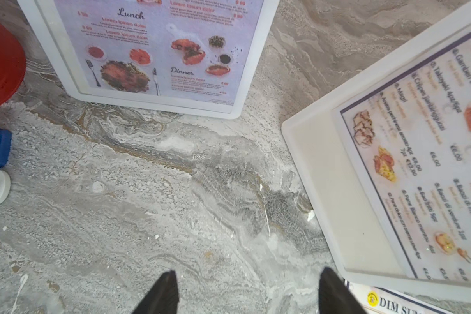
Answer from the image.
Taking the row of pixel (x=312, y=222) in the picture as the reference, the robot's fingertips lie below it.
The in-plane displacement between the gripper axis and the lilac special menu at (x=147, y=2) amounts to 7 cm to the left and 8 cm up.
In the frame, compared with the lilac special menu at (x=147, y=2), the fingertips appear lower.
